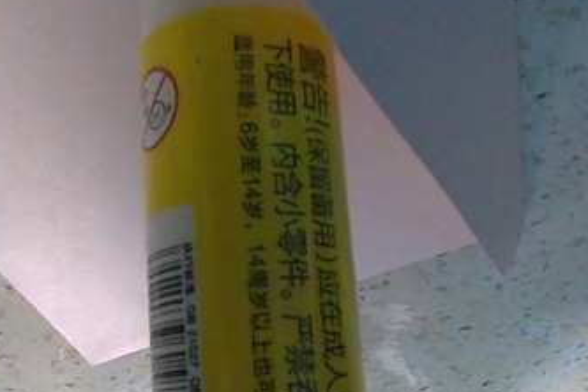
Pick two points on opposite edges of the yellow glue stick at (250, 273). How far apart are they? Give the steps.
Real size ≈ 2.3 cm
Endpoints: (148, 281), (350, 266)
Size in pixels = √((350 − 148)² + (281 − 266)²) = 203 px
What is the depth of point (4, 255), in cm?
14.4
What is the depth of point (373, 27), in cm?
11.0
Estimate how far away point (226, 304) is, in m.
0.073
